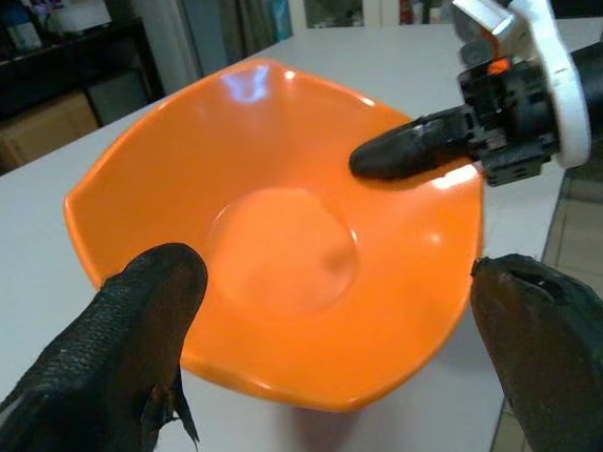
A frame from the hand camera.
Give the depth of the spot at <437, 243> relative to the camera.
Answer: 22.5 centimeters
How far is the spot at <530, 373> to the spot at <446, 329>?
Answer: 12.4 centimeters
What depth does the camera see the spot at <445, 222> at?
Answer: 22.6 centimeters
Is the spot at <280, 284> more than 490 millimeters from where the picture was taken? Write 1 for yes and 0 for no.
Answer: 0
